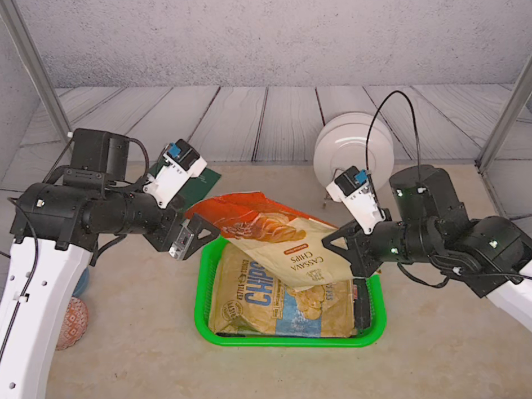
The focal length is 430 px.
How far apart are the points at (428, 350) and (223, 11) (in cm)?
84.4
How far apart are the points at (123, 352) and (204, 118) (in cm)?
61.3
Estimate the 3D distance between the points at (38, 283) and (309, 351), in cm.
61.3
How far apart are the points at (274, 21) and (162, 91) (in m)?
0.337
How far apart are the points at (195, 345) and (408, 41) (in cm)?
83.2
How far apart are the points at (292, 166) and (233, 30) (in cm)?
43.1
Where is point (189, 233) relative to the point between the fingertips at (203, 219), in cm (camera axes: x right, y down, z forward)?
-0.5, 1.3, -10.1
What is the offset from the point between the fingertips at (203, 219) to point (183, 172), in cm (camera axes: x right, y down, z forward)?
-1.5, -6.9, -9.3
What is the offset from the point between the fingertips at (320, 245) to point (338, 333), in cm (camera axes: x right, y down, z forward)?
5.0, 17.9, 11.5
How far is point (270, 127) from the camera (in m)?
1.176
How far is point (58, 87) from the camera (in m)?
1.073
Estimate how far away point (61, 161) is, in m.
0.501
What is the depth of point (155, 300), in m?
0.969
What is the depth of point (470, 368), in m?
0.858
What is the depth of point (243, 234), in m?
0.710
